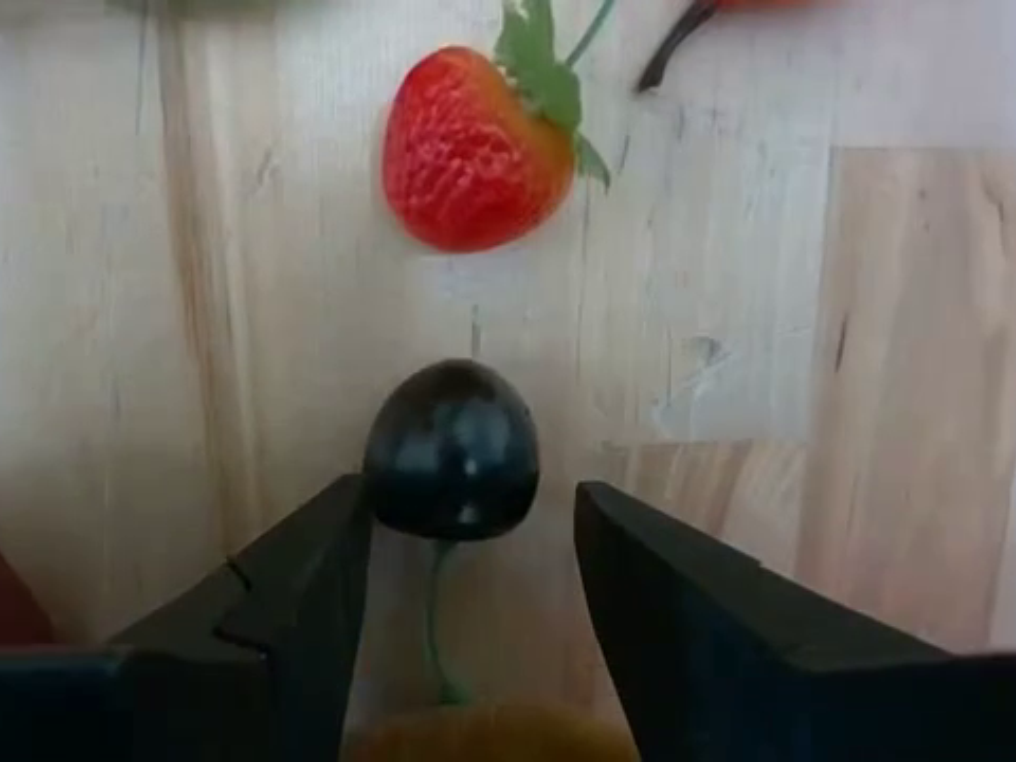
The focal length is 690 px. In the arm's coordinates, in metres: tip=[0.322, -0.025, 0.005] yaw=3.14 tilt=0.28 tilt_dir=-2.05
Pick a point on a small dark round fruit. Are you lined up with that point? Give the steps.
Small dark round fruit: at (454, 458)
Going straight down, the gripper lands at: (473, 506)
Offset right in the picture ≈ -0.006 m
Offset up in the picture ≈ 0.012 m
Picture right, in the arm's axes = (cos(yaw), sin(yaw)) = (cos(3.14), sin(3.14)) = (-1.000, 0.002)
Picture up, in the arm's axes = (-sin(yaw), cos(yaw)) = (-0.002, -1.000)
Move = offset right · picture right + offset up · picture up = -0.006 · (-1.000, 0.002) + 0.012 · (-0.002, -1.000) = (0.006, -0.012) m
Target = tip + move = (0.322, -0.025) + (0.006, -0.012) = (0.328, -0.037) m
Length of the move = √(0.006² + (-0.012)²) = 0.013 m
Lined up (within 0.02 m)? 0.013 < 0.02, so yes
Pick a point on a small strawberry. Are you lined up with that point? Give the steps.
Small strawberry: at (485, 147)
Going straight down, the gripper lands at: (473, 506)
Offset right in the picture ≈ -0.001 m
Offset up in the picture ≈ 0.053 m
Picture right, in the arm's axes = (cos(yaw), sin(yaw)) = (cos(3.14), sin(3.14)) = (-1.000, 0.002)
Picture up, in the arm's axes = (-sin(yaw), cos(yaw)) = (-0.002, -1.000)
Move = offset right · picture right + offset up · picture up = -0.001 · (-1.000, 0.002) + 0.053 · (-0.002, -1.000) = (0.001, -0.053) m
Target = tip + move = (0.322, -0.025) + (0.001, -0.053) = (0.323, -0.078) m
Length of the move = √(0.001² + (-0.053)²) = 0.053 m
Lined up (within 0.02 m)? 0.053 ≥ 0.02, so no
